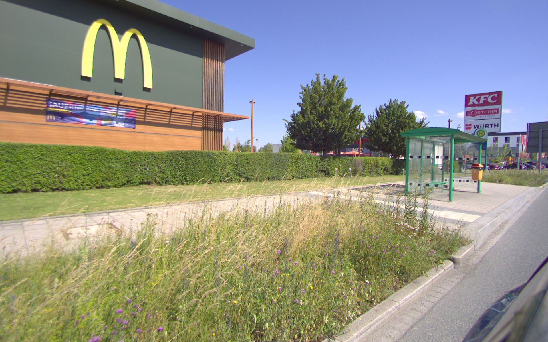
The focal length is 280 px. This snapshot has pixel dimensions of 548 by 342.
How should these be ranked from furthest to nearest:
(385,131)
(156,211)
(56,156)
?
(385,131) > (56,156) > (156,211)

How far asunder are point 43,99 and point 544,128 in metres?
46.9

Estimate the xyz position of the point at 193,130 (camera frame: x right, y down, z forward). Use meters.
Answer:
(-4.92, -2.34, 18.25)

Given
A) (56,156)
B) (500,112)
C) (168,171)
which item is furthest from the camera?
(500,112)

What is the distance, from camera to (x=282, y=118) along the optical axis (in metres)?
20.3

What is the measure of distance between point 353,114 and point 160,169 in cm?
1171

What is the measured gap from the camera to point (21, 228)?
4.91m

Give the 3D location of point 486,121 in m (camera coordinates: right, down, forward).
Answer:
(58.32, -12.10, 76.37)

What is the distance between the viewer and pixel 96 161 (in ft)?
31.0

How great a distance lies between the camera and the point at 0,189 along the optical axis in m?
7.99

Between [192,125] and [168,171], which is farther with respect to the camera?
[192,125]

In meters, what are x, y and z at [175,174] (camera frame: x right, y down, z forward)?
(-3.79, 0.26, 11.33)

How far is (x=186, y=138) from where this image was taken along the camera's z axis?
58.9ft

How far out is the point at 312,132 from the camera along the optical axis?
17.9m

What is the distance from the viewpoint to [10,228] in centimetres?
486

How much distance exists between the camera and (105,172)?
9.71 meters

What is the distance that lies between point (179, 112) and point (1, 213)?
1250cm

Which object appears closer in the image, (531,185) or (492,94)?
(531,185)

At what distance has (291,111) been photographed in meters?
18.8

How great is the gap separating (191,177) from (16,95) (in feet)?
28.8

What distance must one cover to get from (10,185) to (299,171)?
12.2m

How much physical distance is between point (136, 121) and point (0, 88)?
18.3 ft

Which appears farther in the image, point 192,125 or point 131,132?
point 192,125
